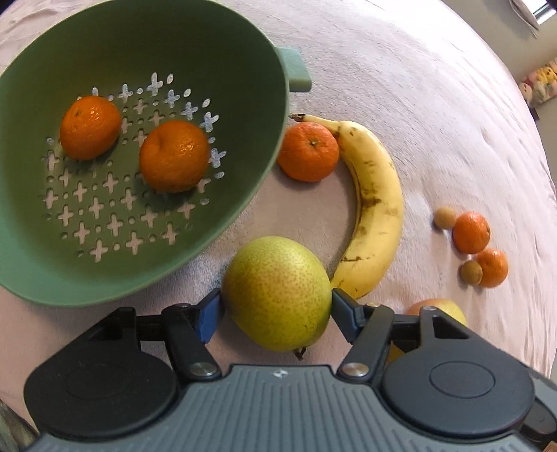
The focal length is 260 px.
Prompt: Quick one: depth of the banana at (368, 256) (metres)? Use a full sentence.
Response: Relative to the camera, the banana at (368, 256) sits at a depth of 0.169 metres.

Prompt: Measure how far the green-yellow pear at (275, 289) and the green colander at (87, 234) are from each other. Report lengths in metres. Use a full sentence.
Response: The real-world distance between the green-yellow pear at (275, 289) and the green colander at (87, 234) is approximately 0.135 metres.

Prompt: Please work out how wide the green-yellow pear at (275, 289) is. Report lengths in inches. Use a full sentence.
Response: To fit around the green-yellow pear at (275, 289), the fingers should spread 2.4 inches.

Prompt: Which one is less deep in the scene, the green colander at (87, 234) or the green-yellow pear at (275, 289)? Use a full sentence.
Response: In the depth comparison of the green colander at (87, 234) and the green-yellow pear at (275, 289), the closer one is the green-yellow pear.

